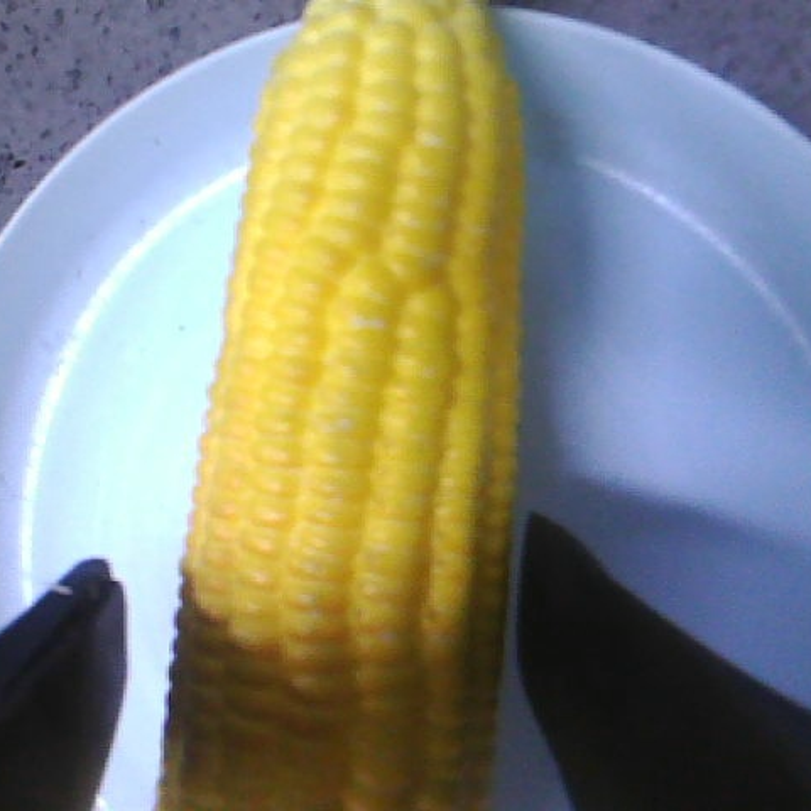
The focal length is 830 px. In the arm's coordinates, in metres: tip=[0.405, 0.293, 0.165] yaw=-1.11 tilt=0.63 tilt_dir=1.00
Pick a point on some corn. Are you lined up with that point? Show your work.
Corn: at (337, 671)
Going straight down, the gripper lands at: (331, 614)
Error right in the picture ≈ 0.006 m
Error up in the picture ≈ -0.005 m
Picture right, in the arm's axes = (cos(yaw), sin(yaw)) = (cos(-1.11), sin(-1.11)) = (0.445, -0.896)
Picture up, in the arm's axes = (-sin(yaw), cos(yaw)) = (0.896, 0.445)
Move = error right × picture right + error up × picture up = 0.006 × (0.445, -0.896) + (-0.005) × (0.896, 0.445) = (-0.002, -0.008) m
Goal = tip + move = (0.405, 0.293) + (-0.002, -0.008) = (0.403, 0.285) m
Length of the move = √((-0.002)² + (-0.008)²) = 0.008 m
Lined up (within 0.02 m)? 0.008 < 0.02, so yes
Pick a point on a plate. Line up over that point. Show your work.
Plate: at (690, 397)
Going straight down, the gripper lands at: (331, 614)
Error right in the picture ≈ 0.050 m
Error up in the picture ≈ 0.031 m
Picture right, in the arm's axes = (cos(yaw), sin(yaw)) = (cos(-1.11), sin(-1.11)) = (0.445, -0.896)
Picture up, in the arm's axes = (-sin(yaw), cos(yaw)) = (0.896, 0.445)
Move = error right × picture right + error up × picture up = 0.050 × (0.445, -0.896) + 0.031 × (0.896, 0.445) = (0.050, -0.031) m
Goal = tip + move = (0.405, 0.293) + (0.050, -0.031) = (0.455, 0.262) m
Length of the move = √(0.050² + (-0.031)²) = 0.059 m
Lined up before moving (within 0.02 m)? 0.059 ≥ 0.02, so no
